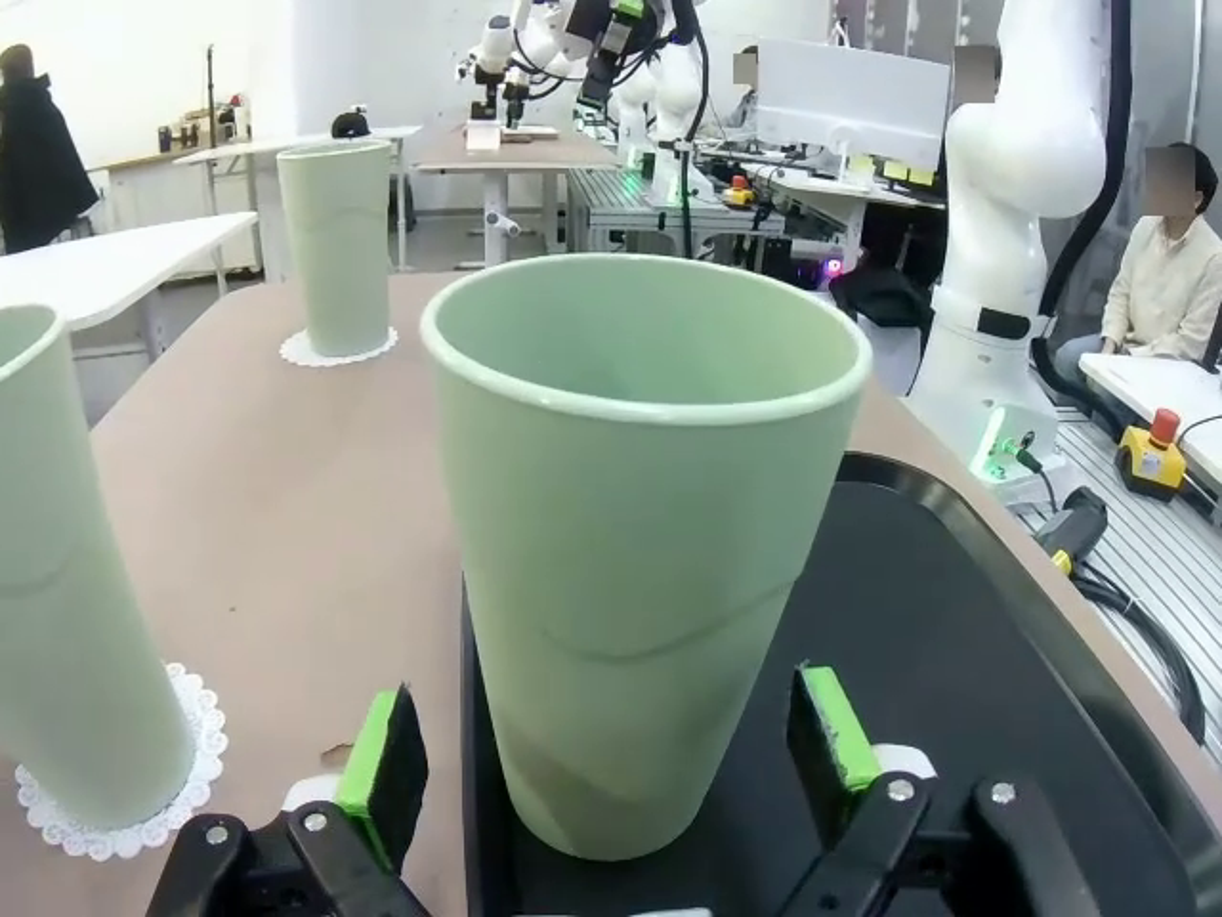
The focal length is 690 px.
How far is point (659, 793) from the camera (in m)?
0.167
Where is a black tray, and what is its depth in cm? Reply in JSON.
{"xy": [961, 667], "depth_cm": 25.9}
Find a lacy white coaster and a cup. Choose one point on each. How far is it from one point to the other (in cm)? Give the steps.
Lacy white coaster: pixel (79, 839), depth ≈ 16.2 cm
Cup: pixel (646, 411), depth ≈ 9.7 cm
Difference across the image ≈ 23.1 cm
Depth difference = 16.2 − 9.7 = 6.5 cm
Total distance = √(difference across the image² + depth difference²) = √(23.1² + 6.5²) = 24.0 cm
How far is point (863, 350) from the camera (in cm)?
12.1
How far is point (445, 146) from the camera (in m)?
1.998
